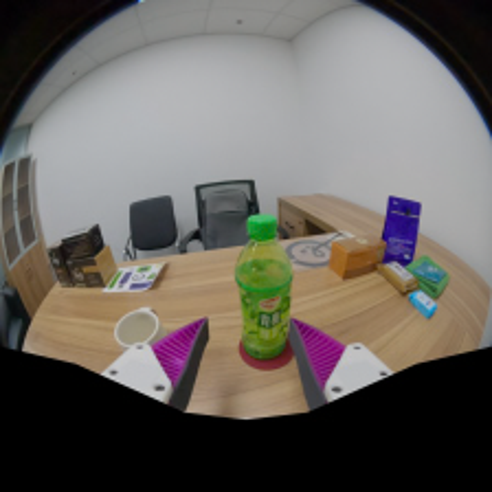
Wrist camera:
If a hand at the photo's centre retreats from the booklet, does it go right or left?
a) right
b) left
=> a
Which way, leftward or rightward in the camera's view, must the booklet be slid to knock into the green plastic bottle near x=264, y=288?
a) leftward
b) rightward
=> b
